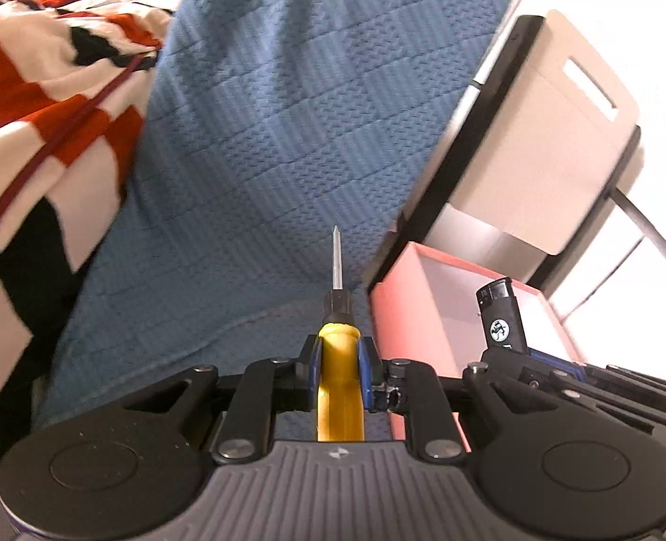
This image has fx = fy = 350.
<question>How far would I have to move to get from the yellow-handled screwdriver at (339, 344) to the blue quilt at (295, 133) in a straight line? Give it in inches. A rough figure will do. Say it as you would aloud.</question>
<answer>twelve inches</answer>
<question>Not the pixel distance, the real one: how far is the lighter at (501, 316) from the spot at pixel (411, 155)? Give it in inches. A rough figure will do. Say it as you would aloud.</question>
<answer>twelve inches</answer>
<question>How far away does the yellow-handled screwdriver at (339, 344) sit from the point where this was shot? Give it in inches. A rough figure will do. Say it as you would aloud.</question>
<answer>six inches</answer>
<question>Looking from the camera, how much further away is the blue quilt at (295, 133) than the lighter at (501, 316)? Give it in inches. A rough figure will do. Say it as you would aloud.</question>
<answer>eight inches</answer>
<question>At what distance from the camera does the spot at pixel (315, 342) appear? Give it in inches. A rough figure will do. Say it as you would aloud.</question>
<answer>five inches</answer>
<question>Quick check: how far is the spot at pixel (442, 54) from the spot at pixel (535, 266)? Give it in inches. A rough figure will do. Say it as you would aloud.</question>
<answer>eighteen inches</answer>
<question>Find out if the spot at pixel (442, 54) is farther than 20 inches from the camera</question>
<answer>no</answer>
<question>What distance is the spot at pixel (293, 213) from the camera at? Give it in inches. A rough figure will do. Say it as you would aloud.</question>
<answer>eighteen inches</answer>
